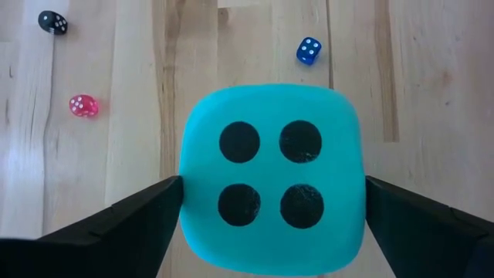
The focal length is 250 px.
How far to the left or right of where the gripper is pointing is the teal die seen at 269,179 in centimetres?
0.2 centimetres to the left
what depth is the teal die seen at 269,179 at
Answer in centimetres.
9.9 centimetres
